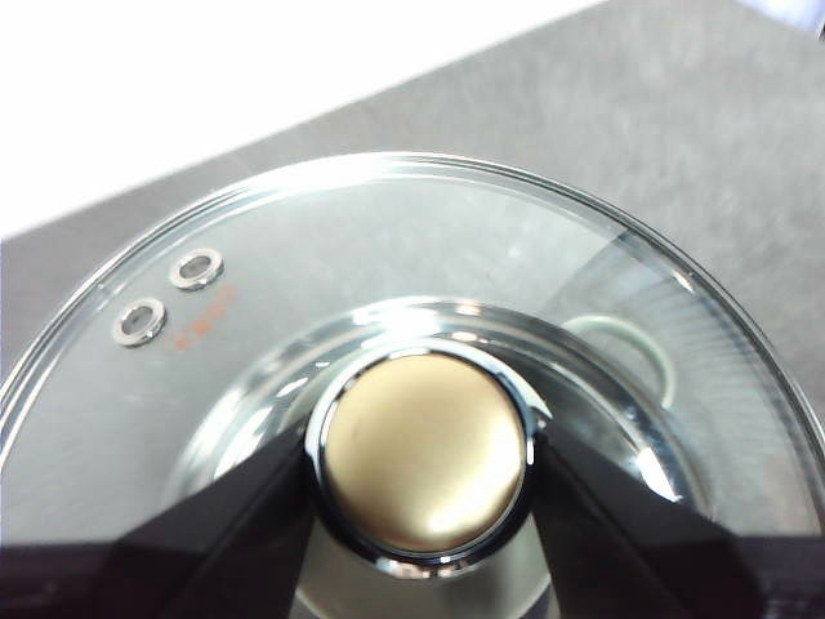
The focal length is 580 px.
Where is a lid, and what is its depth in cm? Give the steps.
Location: (204, 341)
Endpoints: (28, 350), (764, 341)
Size in the image = √((764 − 28)² + (350 − 341)²) = 736 px
True size ≈ 20.5 cm
Distance = focal length × true size ÷ size in the image = 580 × 20.5 ÷ 736 = 16.2 cm
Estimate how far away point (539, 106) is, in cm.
66.0
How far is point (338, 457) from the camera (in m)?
0.102
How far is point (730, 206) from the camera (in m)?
0.560
